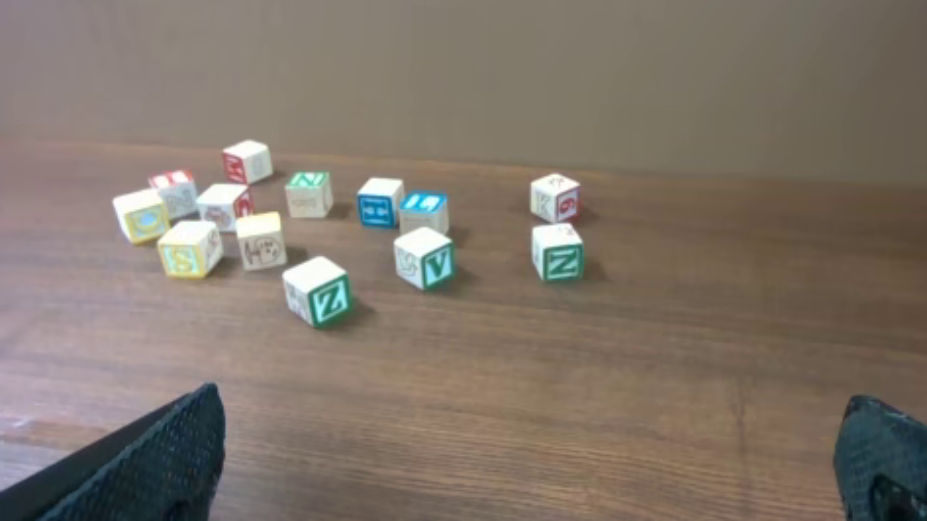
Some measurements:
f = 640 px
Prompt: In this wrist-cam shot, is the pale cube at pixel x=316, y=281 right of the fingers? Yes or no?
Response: no

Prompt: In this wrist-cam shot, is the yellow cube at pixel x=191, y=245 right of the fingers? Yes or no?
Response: no

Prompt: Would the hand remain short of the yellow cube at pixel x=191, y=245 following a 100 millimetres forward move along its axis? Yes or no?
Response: yes

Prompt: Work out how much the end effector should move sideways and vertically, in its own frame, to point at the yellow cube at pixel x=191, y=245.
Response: left by 0.244 metres, down by 0.150 metres

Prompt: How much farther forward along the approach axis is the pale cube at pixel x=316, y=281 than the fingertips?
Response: about 0.273 metres

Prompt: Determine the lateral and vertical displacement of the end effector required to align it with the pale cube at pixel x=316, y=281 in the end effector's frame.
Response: left by 0.138 metres, down by 0.148 metres

